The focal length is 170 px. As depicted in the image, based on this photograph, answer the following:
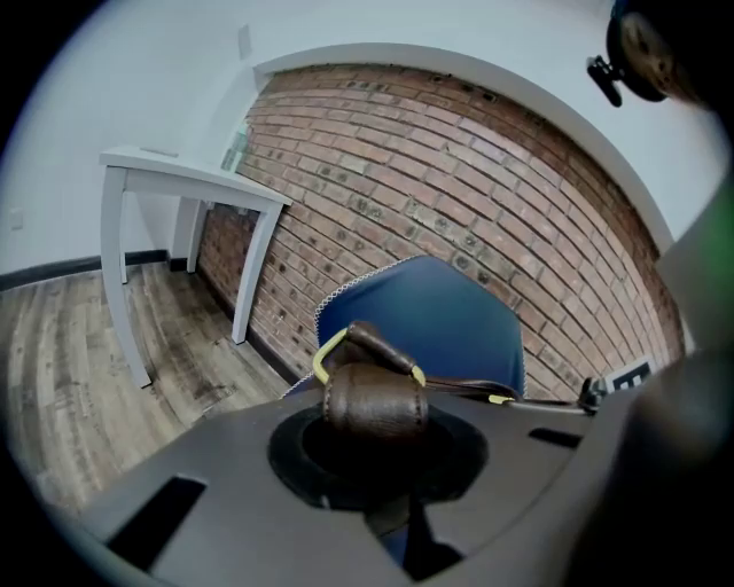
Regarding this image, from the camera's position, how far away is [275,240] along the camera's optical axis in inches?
24.90

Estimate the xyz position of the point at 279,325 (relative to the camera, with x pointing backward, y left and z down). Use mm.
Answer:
(-698, 394, 138)

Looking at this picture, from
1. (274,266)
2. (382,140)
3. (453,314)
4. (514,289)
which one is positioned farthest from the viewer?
(274,266)

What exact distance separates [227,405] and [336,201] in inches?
34.85

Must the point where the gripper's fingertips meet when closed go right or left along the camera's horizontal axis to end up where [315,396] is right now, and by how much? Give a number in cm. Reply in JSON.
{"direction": "left", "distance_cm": 3.7}

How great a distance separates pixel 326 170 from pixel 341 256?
0.319 metres

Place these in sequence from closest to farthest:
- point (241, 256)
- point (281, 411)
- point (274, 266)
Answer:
point (281, 411) < point (274, 266) < point (241, 256)

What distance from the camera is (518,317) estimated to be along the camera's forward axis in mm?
408

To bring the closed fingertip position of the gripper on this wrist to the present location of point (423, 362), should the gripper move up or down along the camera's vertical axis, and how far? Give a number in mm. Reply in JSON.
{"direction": "down", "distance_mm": 80}

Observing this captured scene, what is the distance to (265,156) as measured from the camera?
596 millimetres

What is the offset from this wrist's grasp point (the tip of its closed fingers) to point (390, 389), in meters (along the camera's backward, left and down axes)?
(0.030, -0.003, -0.005)

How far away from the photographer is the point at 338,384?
0.269ft

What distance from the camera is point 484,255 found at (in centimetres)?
41.9

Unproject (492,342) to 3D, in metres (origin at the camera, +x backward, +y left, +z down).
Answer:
(-0.292, -0.243, 0.096)

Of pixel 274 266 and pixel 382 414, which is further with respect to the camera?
pixel 274 266

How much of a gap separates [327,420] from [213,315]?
1.111 meters

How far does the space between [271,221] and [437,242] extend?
1.888 feet

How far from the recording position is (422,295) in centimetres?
31.9

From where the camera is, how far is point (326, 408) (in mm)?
73

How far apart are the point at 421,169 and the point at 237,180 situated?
1.777 feet

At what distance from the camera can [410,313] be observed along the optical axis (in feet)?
1.039

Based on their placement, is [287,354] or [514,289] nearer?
[514,289]

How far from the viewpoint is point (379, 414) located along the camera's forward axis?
71 mm

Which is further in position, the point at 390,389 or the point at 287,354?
the point at 287,354

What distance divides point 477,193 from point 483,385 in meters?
0.478

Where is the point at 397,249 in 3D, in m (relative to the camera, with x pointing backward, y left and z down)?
(-0.493, -0.082, -0.130)

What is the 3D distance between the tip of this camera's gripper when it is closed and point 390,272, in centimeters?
24.0
